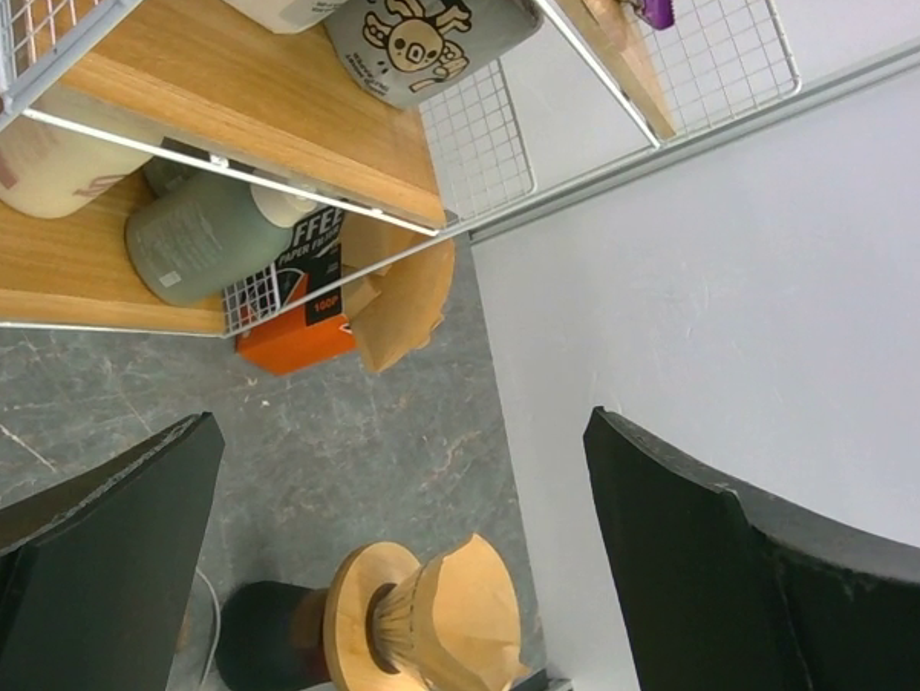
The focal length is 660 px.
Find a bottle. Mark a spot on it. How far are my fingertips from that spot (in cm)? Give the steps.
Where the fingertips would meet: pixel (400, 420), depth ~ 14.9 cm
Bottle: pixel (210, 232), depth ~ 48.4 cm
Ahead = object depth - fingertip depth = 48.4 - 14.9 = 33.5 cm
Right of the fingertips ~ -14.3 cm
Down from the fingertips ~ -9.5 cm
Total distance = sqrt(ahead**2 + right**2 + down**2) = sqrt(33.5**2 + (-14.3)**2 + (-9.5)**2) = 37.6 cm
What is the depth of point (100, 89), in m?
0.261
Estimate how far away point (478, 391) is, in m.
0.997
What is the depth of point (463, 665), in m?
0.401
